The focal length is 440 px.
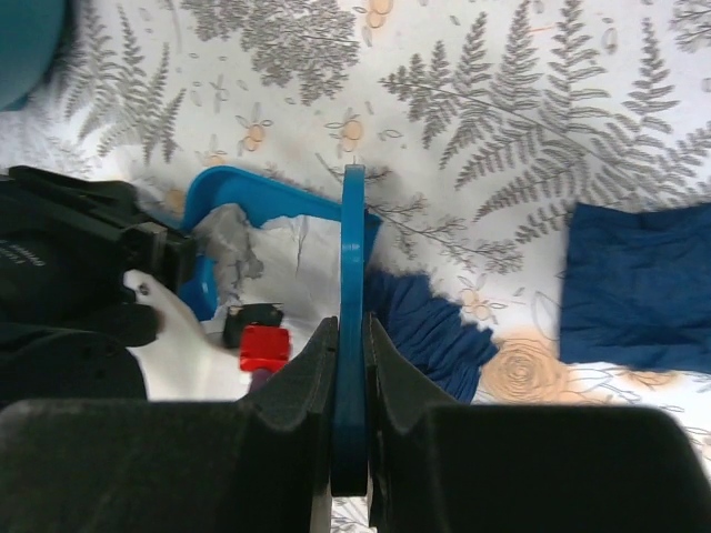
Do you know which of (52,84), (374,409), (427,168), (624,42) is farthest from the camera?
(52,84)

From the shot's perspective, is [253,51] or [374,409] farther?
[253,51]

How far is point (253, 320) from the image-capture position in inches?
6.88

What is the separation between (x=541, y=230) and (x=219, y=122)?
0.191m

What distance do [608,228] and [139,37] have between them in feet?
0.935

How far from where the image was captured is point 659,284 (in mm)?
178

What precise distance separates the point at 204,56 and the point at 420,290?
18.3 centimetres

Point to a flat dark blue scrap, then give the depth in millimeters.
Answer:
(639, 289), 183 millimeters

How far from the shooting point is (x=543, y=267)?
0.677 feet

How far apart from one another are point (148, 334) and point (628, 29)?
22.8cm

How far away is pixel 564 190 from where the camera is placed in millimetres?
194

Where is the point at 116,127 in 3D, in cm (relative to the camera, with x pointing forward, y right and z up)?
(29.5, -16.4, 9.8)

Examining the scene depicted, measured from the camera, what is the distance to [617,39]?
0.172m

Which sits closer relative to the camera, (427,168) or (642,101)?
(642,101)

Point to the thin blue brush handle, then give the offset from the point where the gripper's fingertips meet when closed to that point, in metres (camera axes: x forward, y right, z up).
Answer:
[352,333], offset (-0.031, 0.001, 0.002)

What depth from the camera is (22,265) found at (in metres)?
0.161

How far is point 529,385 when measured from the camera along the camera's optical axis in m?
0.224

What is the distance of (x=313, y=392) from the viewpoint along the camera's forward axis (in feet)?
0.279

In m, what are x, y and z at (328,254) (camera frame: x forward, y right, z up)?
(0.245, -0.015, 0.009)
